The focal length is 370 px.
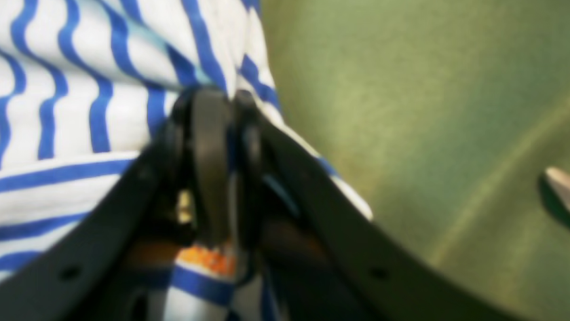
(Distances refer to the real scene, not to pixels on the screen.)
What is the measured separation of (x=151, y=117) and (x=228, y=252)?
0.050 m

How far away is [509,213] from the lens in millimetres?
125

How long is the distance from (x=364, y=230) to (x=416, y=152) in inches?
2.55

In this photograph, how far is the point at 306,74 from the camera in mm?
131

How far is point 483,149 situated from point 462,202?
0.059 feet

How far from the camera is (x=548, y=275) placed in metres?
0.123

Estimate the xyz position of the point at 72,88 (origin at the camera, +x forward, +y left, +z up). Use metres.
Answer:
(0.119, 0.074, 0.025)

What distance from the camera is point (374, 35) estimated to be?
0.133 m

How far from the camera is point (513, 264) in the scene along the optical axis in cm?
12.4

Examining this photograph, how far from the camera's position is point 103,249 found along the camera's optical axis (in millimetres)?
61

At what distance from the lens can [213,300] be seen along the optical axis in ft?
0.337

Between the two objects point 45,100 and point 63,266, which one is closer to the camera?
point 63,266

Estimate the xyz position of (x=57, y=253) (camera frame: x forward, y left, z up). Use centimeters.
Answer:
(5.9, 3.9, -1.6)

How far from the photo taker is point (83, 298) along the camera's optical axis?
2.03 inches

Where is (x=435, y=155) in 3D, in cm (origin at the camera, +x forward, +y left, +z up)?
(12.8, -4.7, 0.2)

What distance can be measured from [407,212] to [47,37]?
134 mm

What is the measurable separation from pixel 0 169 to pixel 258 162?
9.3 cm

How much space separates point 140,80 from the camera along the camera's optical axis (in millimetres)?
117

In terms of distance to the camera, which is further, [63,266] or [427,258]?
[427,258]

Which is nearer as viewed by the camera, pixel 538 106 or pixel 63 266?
pixel 63 266
